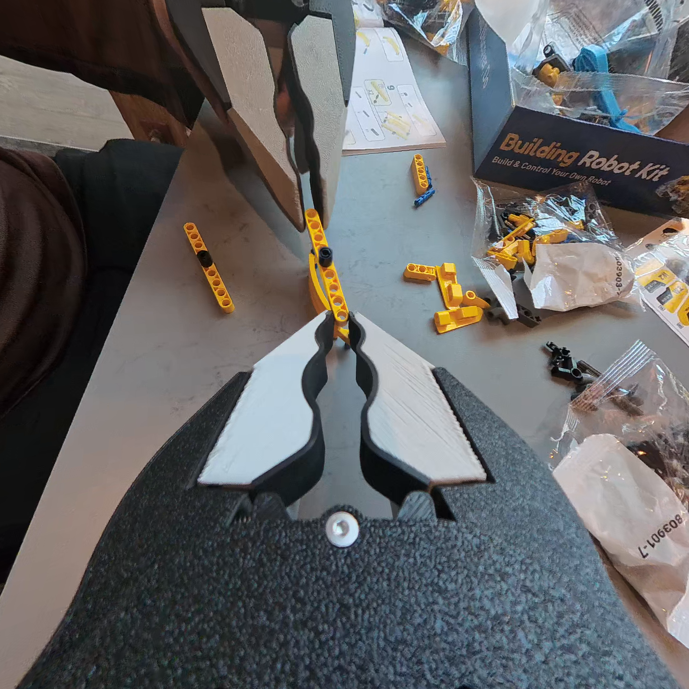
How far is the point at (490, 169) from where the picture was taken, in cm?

roughly 25.6 centimetres

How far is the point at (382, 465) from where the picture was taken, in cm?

roughly 7.0 centimetres

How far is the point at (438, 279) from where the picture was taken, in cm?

roughly 21.6 centimetres

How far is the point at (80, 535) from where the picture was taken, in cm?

roughly 13.7 centimetres

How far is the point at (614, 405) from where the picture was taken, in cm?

roughly 18.7 centimetres

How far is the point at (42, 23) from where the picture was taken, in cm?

roughly 19.6 centimetres

